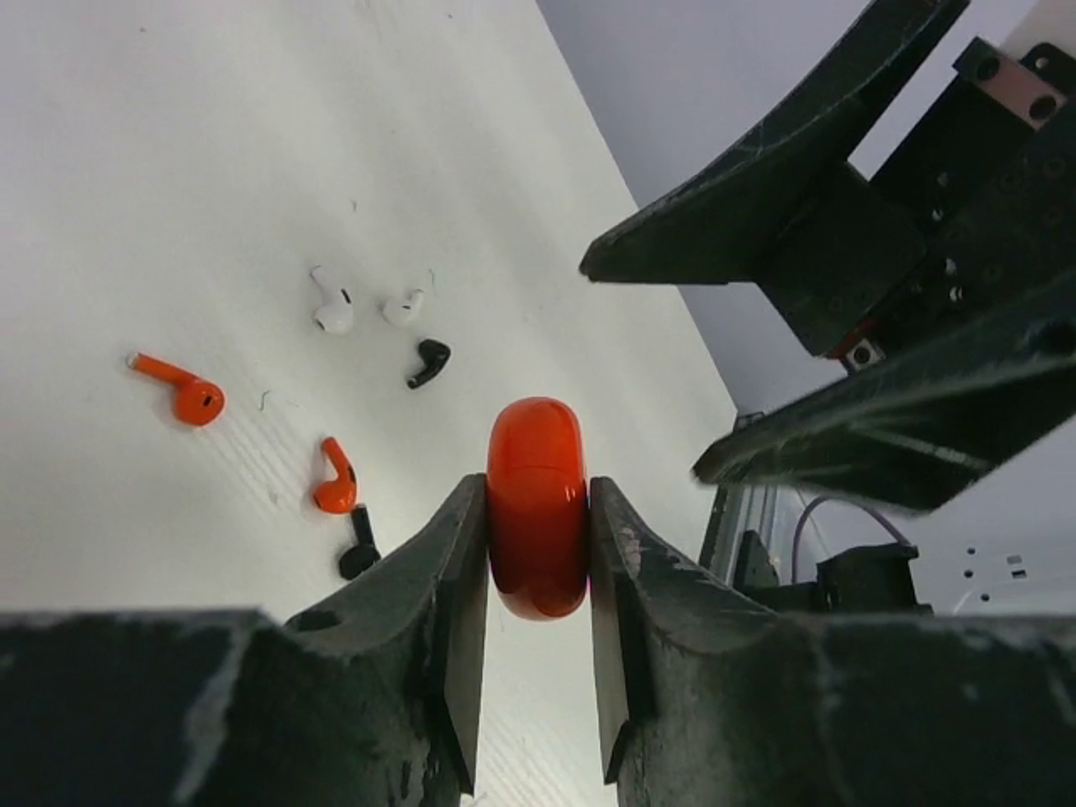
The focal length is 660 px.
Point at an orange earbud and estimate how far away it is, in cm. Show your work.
Location: (338, 495)
Edge pixels: (332, 513), (342, 452)
Size in pixels = √((342 - 332)² + (513 - 452)²) = 62 px
Actual size ≈ 2.5 cm
Depth = focal length × actual size / size in pixels = 660 × 2.5 / 62 = 26.6 cm
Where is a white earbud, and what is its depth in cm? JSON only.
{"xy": [333, 315], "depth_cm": 28.8}
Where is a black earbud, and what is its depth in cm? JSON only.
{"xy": [434, 353], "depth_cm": 33.8}
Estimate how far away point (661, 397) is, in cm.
58.3
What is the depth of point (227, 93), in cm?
28.6
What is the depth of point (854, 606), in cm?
49.7
